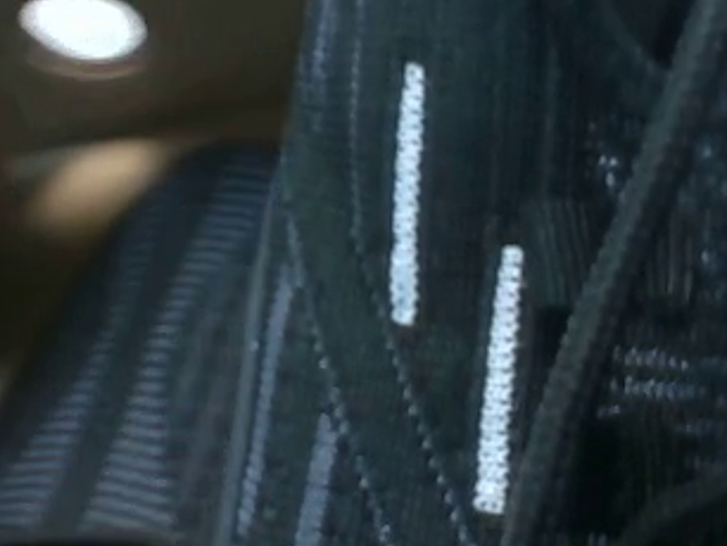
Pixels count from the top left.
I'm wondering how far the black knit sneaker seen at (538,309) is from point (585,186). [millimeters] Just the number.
12

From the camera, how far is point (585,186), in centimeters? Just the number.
13.3

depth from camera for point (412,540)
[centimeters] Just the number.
13.3

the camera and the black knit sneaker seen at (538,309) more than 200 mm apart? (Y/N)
N

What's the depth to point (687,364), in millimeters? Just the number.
121

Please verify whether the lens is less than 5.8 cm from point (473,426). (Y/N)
N

